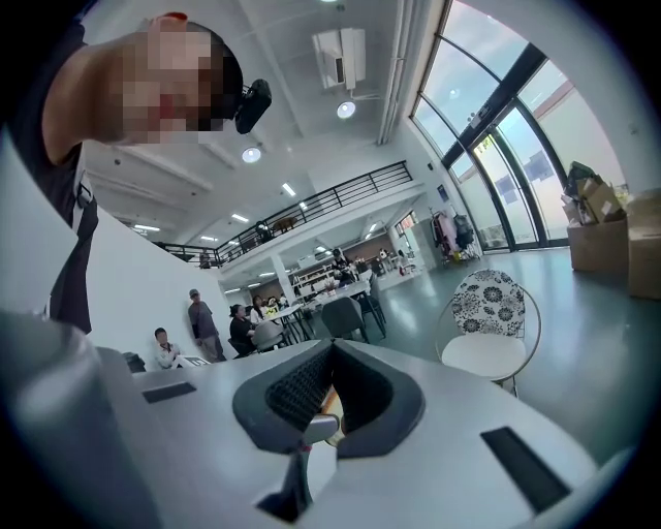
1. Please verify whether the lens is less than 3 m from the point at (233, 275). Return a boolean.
False
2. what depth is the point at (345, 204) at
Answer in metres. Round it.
4.9
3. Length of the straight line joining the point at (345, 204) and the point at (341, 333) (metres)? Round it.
4.2
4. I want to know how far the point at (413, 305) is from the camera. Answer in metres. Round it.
2.6
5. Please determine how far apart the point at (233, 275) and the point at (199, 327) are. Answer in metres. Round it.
3.2
